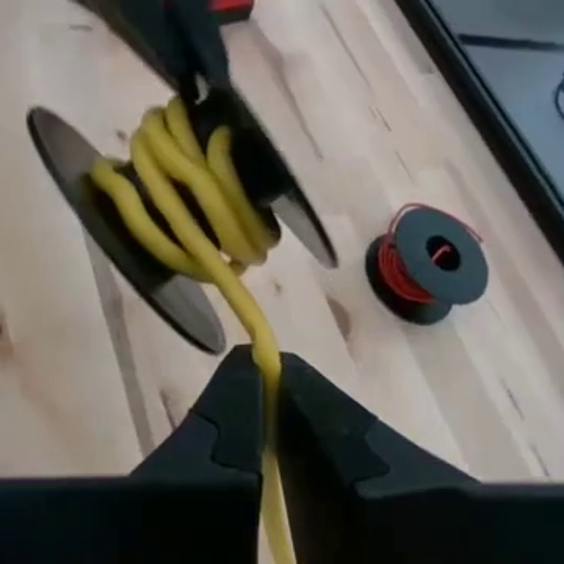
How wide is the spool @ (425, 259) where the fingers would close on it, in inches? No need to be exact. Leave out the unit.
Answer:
3
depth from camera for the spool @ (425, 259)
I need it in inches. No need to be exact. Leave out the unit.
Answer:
12
